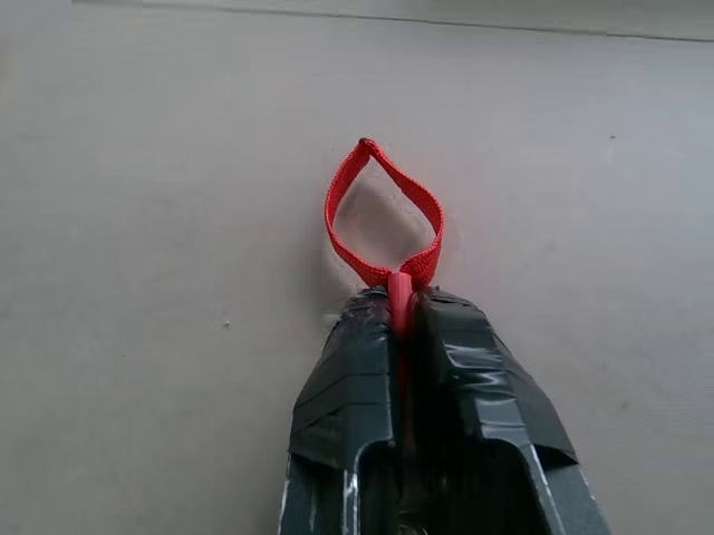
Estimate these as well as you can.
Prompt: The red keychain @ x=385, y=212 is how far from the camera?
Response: Roughly 13.2 cm

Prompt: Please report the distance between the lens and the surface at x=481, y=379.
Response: Roughly 6.3 cm

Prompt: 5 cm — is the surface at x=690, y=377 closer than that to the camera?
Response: No

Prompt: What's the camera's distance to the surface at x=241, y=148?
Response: Roughly 15.4 cm

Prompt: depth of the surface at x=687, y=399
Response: Roughly 9.3 cm

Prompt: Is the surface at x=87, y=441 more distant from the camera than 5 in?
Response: No

